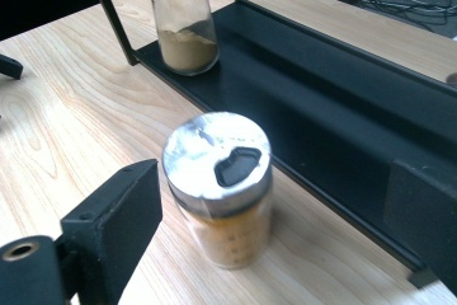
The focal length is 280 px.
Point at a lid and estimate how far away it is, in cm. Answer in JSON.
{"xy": [217, 149], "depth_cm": 13.9}
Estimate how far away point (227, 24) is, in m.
0.389
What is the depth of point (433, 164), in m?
0.223
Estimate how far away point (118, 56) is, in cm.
37.4
